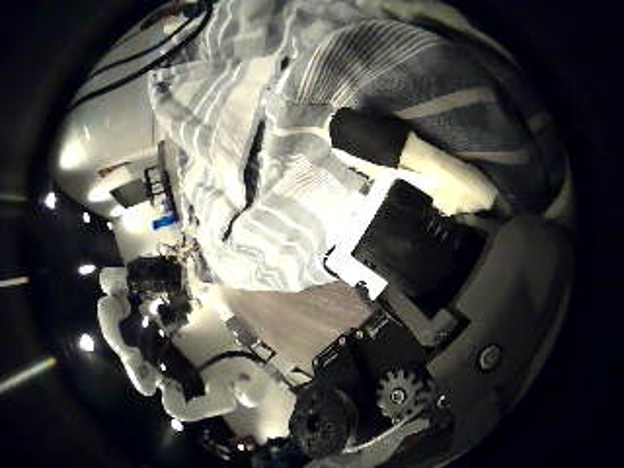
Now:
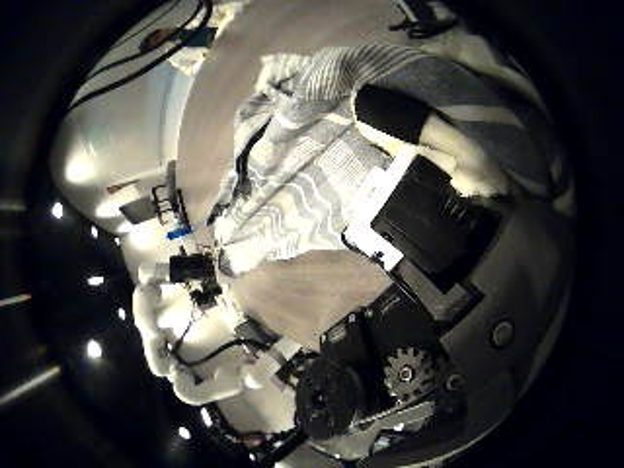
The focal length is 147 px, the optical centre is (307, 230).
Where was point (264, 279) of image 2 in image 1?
[260, 307]
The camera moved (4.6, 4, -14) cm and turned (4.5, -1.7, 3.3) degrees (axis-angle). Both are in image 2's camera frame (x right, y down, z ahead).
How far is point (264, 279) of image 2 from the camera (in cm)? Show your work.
Match in image 1: (260, 307)
Lens distortion: too large to triangulate
Depth by eye ≈ 39.8 cm
